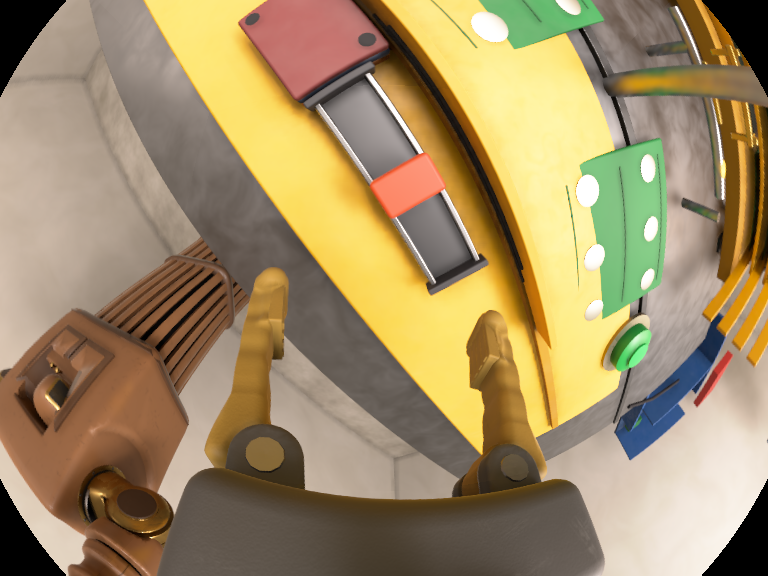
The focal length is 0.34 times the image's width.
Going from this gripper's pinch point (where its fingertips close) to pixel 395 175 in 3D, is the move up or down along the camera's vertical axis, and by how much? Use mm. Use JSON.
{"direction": "up", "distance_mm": 101}

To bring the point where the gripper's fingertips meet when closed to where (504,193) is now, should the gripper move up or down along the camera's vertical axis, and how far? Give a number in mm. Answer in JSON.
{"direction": "up", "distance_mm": 93}

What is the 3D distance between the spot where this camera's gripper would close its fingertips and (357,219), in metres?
0.157

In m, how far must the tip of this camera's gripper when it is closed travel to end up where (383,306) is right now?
0.180

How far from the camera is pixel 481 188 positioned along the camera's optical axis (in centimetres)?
23.5

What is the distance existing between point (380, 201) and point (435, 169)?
51 mm

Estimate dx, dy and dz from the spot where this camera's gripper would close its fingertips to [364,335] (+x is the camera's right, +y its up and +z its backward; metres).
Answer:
(-0.027, -0.053, -0.216)

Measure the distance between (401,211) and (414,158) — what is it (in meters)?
0.045

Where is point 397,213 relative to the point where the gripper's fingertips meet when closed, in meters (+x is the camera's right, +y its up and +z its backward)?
(0.011, 0.073, -0.069)

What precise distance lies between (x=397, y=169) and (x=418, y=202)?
0.104 ft

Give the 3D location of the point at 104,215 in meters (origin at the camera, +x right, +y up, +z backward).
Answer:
(-1.474, 0.382, -0.741)

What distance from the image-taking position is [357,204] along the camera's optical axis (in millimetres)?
256

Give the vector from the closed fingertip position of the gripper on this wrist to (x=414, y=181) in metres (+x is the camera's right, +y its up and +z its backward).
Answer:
(0.024, 0.097, -0.056)

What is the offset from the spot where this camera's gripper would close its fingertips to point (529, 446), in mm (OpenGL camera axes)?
(46, -37, 73)

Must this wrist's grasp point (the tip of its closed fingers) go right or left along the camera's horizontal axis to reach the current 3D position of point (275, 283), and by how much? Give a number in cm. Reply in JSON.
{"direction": "left", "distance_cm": 5.0}

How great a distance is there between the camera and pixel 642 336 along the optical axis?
12.44 inches

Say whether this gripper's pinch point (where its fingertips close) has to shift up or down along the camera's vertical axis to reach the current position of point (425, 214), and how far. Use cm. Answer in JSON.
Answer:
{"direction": "up", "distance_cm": 8.6}

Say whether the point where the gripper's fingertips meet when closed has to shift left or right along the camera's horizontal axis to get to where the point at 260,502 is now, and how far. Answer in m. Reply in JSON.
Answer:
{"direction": "left", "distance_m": 0.020}

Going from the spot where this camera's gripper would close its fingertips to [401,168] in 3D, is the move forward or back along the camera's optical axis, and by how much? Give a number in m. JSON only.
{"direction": "forward", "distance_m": 0.051}

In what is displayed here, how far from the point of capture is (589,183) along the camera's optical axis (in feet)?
0.758
